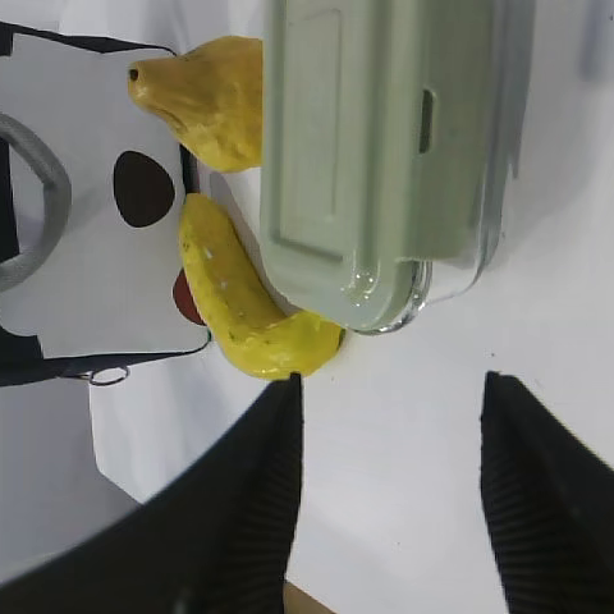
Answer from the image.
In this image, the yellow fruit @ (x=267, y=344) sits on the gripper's left.
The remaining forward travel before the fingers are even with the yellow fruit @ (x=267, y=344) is 18.5 cm.
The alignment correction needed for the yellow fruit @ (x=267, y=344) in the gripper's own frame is 5.9 cm to the left and 9.0 cm down.
